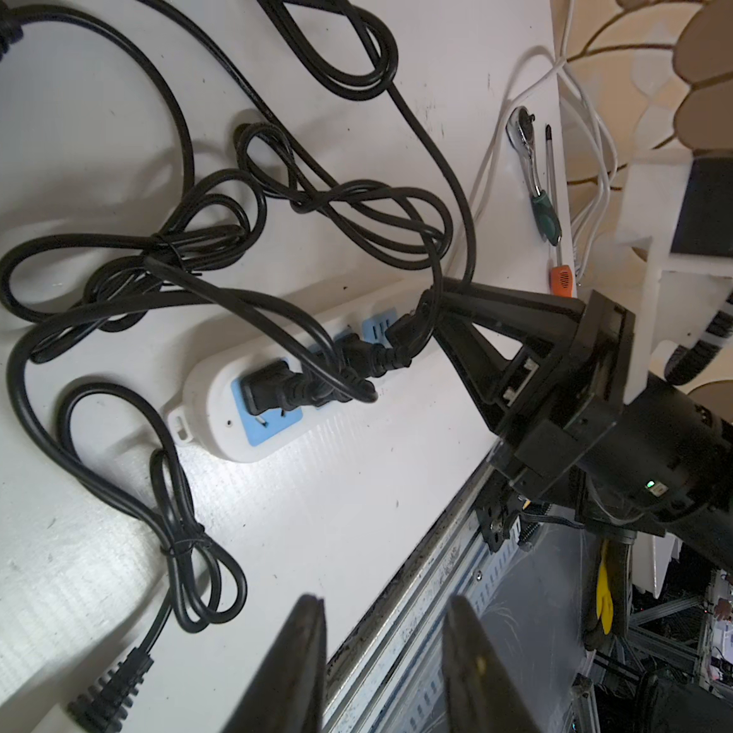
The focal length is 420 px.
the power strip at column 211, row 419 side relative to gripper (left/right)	Left
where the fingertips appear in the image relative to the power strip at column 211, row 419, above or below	Below
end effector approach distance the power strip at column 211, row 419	4.0 inches
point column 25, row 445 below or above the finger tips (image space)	Above
